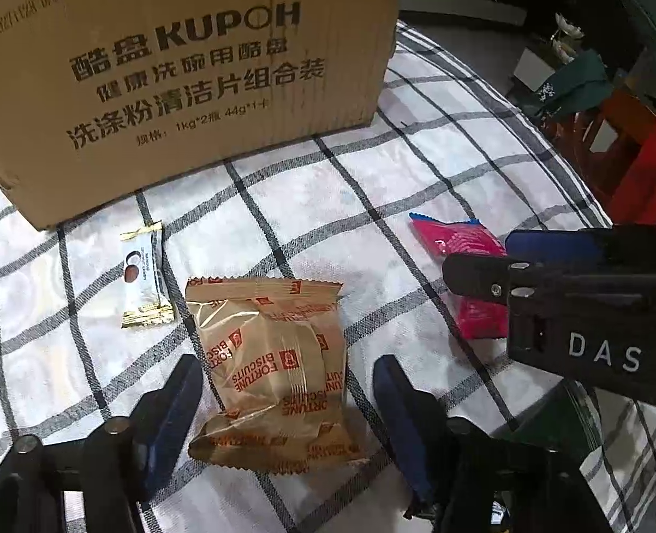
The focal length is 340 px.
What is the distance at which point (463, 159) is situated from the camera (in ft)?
0.731

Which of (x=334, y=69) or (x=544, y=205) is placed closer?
(x=334, y=69)

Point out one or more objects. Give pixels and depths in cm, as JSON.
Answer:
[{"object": "bench", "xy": [18, 341], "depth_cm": 12.2}, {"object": "small candy sachet", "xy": [144, 280], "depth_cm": 14.2}, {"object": "cardboard box", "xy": [182, 62], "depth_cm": 11.8}, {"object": "fortune biscuit packet", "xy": [272, 368], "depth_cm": 10.8}]

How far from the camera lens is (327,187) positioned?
19.3cm

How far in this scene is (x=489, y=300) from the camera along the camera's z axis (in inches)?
4.71

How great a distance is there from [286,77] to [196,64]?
4.9cm

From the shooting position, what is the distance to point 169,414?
77 millimetres

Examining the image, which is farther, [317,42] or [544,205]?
[544,205]

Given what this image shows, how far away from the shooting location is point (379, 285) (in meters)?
0.169

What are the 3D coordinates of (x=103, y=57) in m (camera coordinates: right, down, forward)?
(-0.088, -0.087, 0.094)

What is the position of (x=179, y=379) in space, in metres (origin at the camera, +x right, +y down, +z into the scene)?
(-0.045, 0.035, 0.093)

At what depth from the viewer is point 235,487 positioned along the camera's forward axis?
0.381 feet

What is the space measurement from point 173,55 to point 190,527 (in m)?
0.206

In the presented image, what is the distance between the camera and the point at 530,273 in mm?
92

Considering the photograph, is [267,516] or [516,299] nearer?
[516,299]

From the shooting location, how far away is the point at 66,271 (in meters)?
0.146

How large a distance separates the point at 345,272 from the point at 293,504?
114 mm

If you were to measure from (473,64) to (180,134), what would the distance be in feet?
7.711
